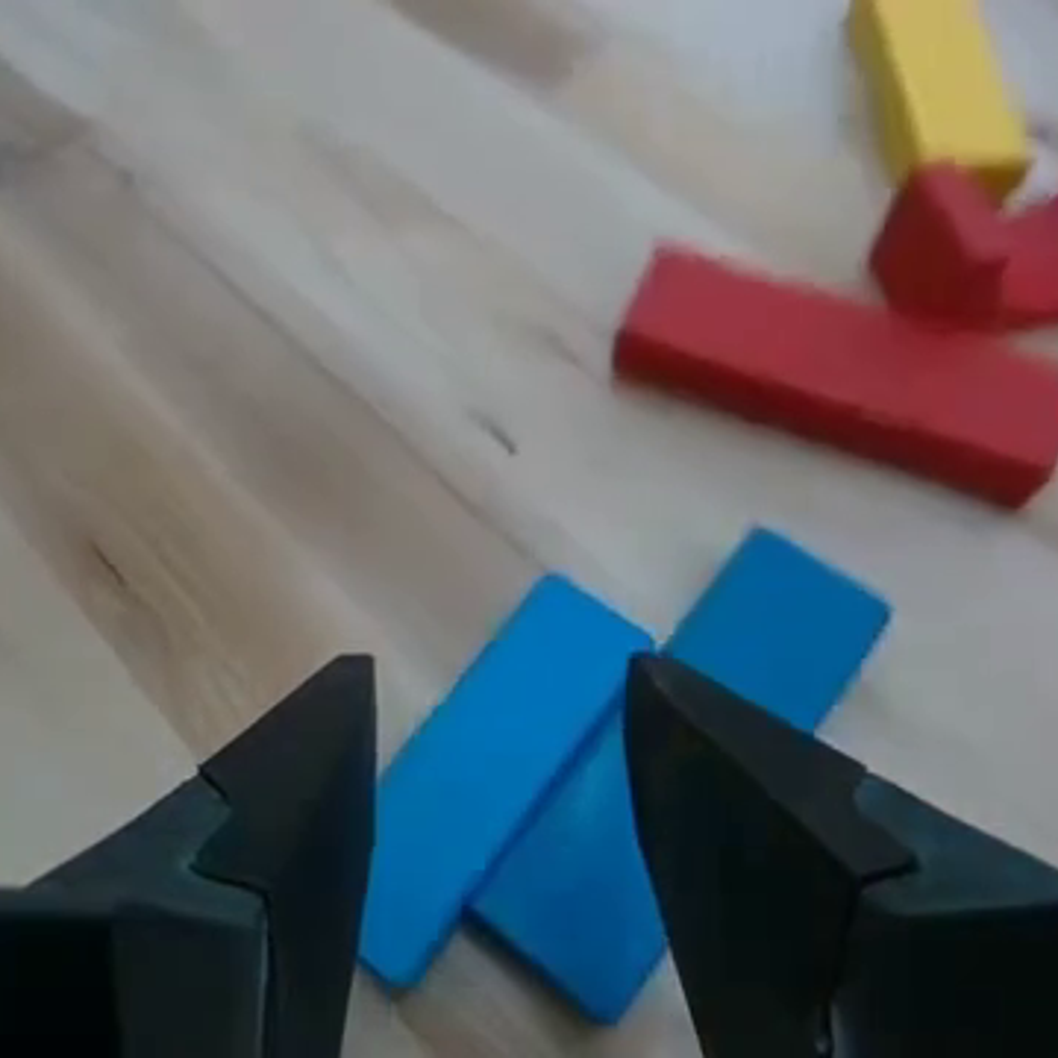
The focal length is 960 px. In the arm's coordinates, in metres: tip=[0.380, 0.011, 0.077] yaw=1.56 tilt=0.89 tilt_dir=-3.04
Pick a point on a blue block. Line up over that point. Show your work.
Blue block: pixel (480, 765)
Where the gripper would land: (519, 822)
Offset right in the picture ~ -0.006 m
Offset up in the picture ~ 0.010 m
Picture right, in the arm's axes = (cos(yaw), sin(yaw)) = (cos(1.56), sin(1.56)) = (0.011, 1.000)
Picture up, in the arm's axes = (-sin(yaw), cos(yaw)) = (-1.000, 0.011)
Move = offset right * picture right + offset up * picture up = -0.006 * (0.011, 1.000) + 0.010 * (-1.000, 0.011) = (-0.010, -0.006) m
Target = tip + move = (0.380, 0.011) + (-0.010, -0.006) = (0.370, 0.005) m
Length of the move = sqrt((-0.010)**2 + (-0.006)**2) = 0.012 m
Already lined up (within 0.02 m)? 0.012 < 0.02, so yes
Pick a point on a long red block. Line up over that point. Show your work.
Long red block: pixel (936, 401)
Where the gripper would land: (519, 822)
Offset right in the picture ~ 0.088 m
Offset up in the picture ~ 0.081 m
Picture right, in the arm's axes = (cos(yaw), sin(yaw)) = (cos(1.56), sin(1.56)) = (0.011, 1.000)
Picture up, in the arm's axes = (-sin(yaw), cos(yaw)) = (-1.000, 0.011)
Move = offset right * picture right + offset up * picture up = 0.088 * (0.011, 1.000) + 0.081 * (-1.000, 0.011) = (-0.080, 0.089) m
Target = tip + move = (0.380, 0.011) + (-0.080, 0.089) = (0.300, 0.100) m
Length of the move = sqrt((-0.080)**2 + 0.089**2) = 0.120 m
Already lined up (within 0.02 m)? 0.120 >= 0.02, so no
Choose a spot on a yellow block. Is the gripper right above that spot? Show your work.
Yellow block: pixel (950, 119)
Where the gripper would land: (519, 822)
Offset right in the picture ~ 0.110 m
Offset up in the picture ~ 0.160 m
Picture right, in the arm's axes = (cos(yaw), sin(yaw)) = (cos(1.56), sin(1.56)) = (0.011, 1.000)
Picture up, in the arm's axes = (-sin(yaw), cos(yaw)) = (-1.000, 0.011)
Move = offset right * picture right + offset up * picture up = 0.110 * (0.011, 1.000) + 0.160 * (-1.000, 0.011) = (-0.159, 0.112) m
Target = tip + move = (0.380, 0.011) + (-0.159, 0.112) = (0.221, 0.123) m
Length of the move = sqrt((-0.159)**2 + 0.112**2) = 0.194 m
Lined up (within 0.02 m)? 0.194 >= 0.02, so no
